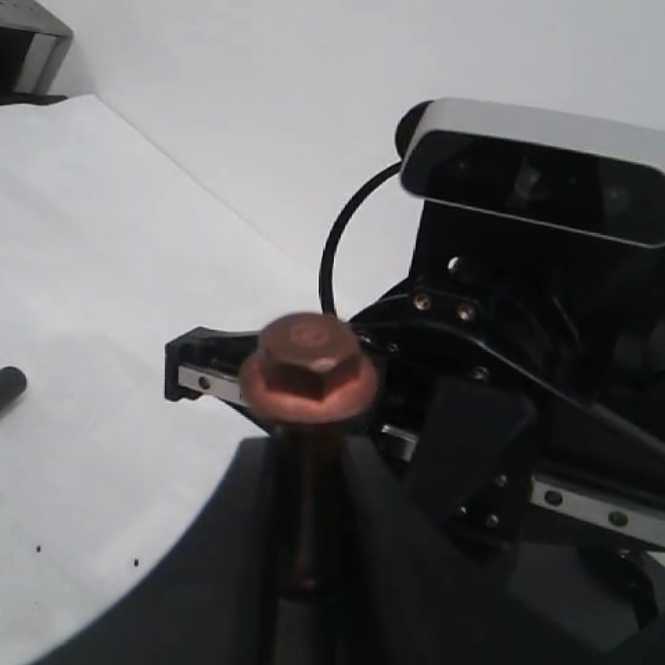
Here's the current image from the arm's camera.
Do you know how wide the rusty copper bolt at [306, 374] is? It measures about 0.7 inches.
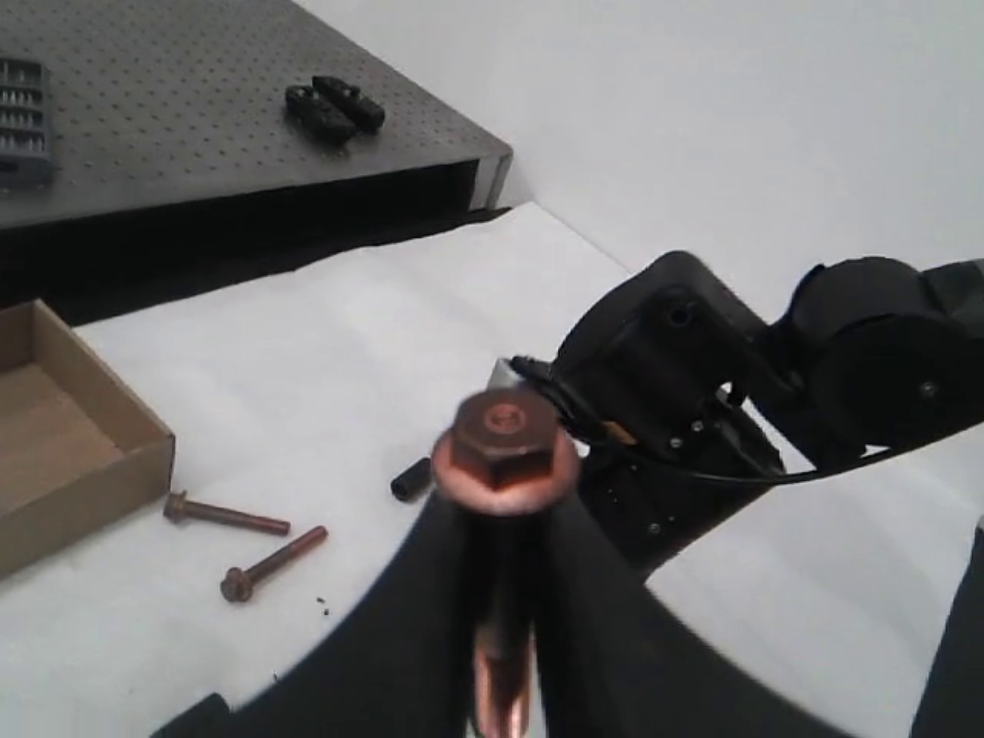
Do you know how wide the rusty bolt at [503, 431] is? It measures about 0.5 inches.
